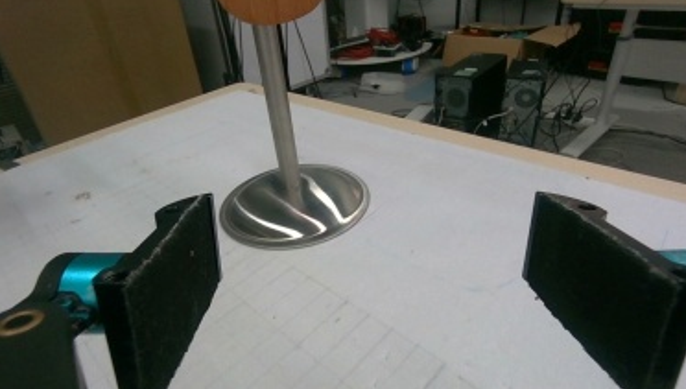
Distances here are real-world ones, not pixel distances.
Q: How far from the point at (683, 129) is the point at (21, 236)?
A: About 2.27 metres.
Q: Let me check the distance from the point at (189, 360) to the point at (240, 365).
A: About 0.04 metres.
Q: Length of the straight line joining the point at (480, 28) and the point at (185, 6)?
A: About 1.89 metres.
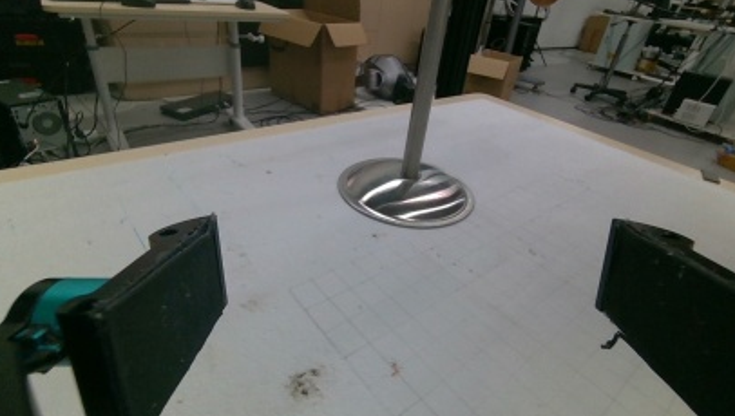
Q: How far from the point at (344, 340) is the point at (728, 169)?
A: About 3.09 metres.
Q: Let me check the distance from the point at (721, 104) to the point at (122, 292).
A: About 3.80 metres.
Q: Length of the straight line joining the point at (283, 331) and the point at (658, 208)?
A: About 0.46 metres.
